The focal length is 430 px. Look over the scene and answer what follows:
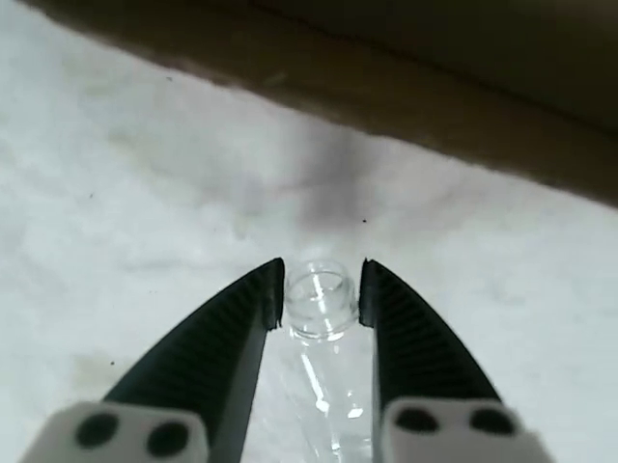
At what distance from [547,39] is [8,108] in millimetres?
152

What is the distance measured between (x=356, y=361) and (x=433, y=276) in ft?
0.142

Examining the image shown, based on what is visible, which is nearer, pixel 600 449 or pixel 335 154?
pixel 335 154

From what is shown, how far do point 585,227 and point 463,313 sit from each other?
46 millimetres

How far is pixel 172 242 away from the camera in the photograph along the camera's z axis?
5.60 inches

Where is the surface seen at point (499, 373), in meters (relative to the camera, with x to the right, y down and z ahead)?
(0.066, 0.052, 0.159)

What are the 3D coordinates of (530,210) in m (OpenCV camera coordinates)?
(0.064, -0.006, 0.133)

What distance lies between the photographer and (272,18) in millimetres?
115

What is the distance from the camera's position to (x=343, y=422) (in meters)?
0.172

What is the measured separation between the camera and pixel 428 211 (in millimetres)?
134

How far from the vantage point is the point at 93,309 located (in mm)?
154

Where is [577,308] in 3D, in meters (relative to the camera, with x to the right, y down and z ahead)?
(0.087, 0.026, 0.147)

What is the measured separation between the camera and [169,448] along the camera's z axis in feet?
0.229

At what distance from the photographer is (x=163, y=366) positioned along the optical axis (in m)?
0.091

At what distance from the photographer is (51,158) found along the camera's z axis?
133 millimetres

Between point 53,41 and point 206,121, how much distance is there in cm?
4.5

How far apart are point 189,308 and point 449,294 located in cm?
8.9

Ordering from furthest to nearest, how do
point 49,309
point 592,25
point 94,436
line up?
1. point 49,309
2. point 592,25
3. point 94,436

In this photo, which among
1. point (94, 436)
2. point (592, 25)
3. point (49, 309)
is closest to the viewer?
point (94, 436)

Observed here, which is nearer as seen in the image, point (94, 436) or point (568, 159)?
point (94, 436)

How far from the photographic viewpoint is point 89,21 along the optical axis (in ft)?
0.383

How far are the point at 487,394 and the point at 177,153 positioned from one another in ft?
0.339

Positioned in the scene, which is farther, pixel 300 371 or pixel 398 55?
pixel 300 371
